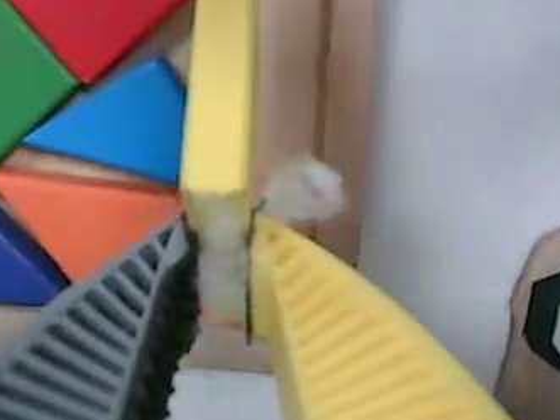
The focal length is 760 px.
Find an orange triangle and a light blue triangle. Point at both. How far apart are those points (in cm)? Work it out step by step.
Orange triangle: at (85, 221), depth ≈ 16.2 cm
Light blue triangle: at (124, 127), depth ≈ 15.8 cm
Difference in the image plane ≈ 2.2 cm
Depth difference = 16.2 − 15.8 = 0.4 cm
Total distance = √(difference in the image plane² + depth difference²) = √(2.2² + 0.4²) = 2.2 cm
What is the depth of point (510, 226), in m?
0.167
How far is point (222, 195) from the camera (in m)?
0.110
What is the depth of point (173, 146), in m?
0.158
